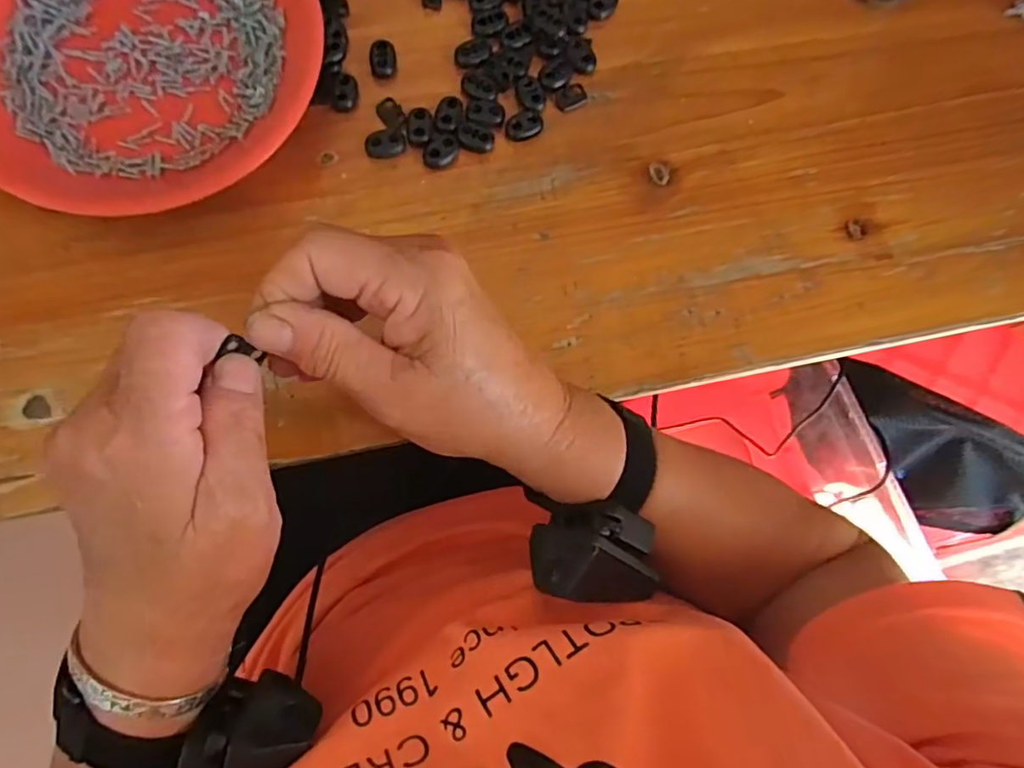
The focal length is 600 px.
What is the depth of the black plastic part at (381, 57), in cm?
34.0
